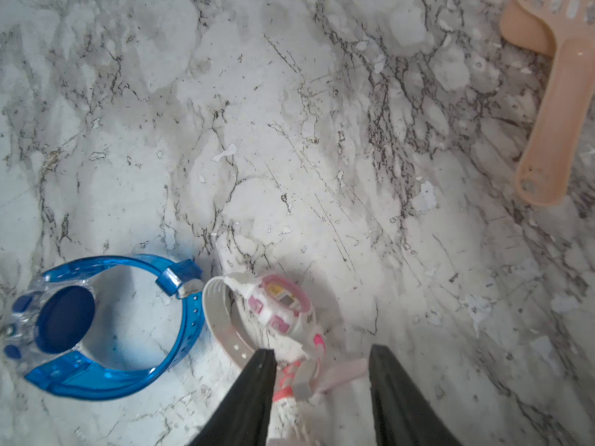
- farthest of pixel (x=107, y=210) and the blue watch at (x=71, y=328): pixel (x=107, y=210)
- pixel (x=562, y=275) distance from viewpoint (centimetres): 11.8
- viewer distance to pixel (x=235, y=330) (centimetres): 13.6
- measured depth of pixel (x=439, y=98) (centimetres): 14.8
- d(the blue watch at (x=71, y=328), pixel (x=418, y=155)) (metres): 0.203
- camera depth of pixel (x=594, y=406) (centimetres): 10.5
